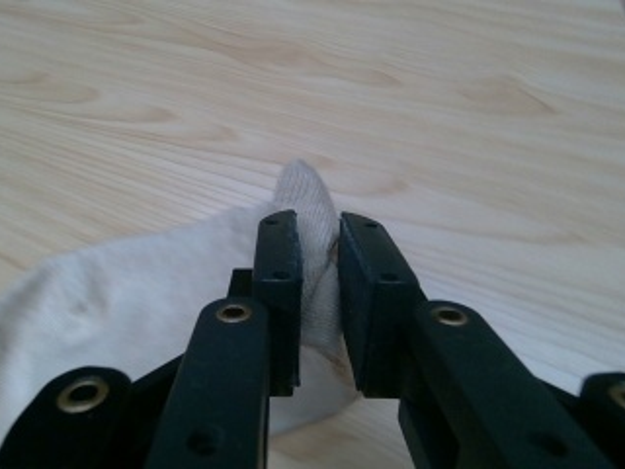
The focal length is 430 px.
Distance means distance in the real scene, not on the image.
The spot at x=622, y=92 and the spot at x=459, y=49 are 72 mm apart.
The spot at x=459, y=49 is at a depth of 215 mm.
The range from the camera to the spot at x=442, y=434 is 64 mm.
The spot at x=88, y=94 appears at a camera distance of 218 mm.
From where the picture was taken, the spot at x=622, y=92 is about 194 mm away.
